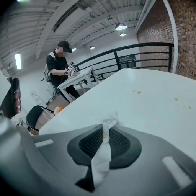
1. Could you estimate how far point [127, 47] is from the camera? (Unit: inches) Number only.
34.7
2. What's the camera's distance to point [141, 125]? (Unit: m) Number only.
0.082
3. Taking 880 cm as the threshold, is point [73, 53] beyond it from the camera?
No
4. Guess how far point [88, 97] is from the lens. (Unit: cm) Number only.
22.5
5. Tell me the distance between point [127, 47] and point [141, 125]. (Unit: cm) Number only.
149.4
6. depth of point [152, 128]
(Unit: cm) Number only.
6.6
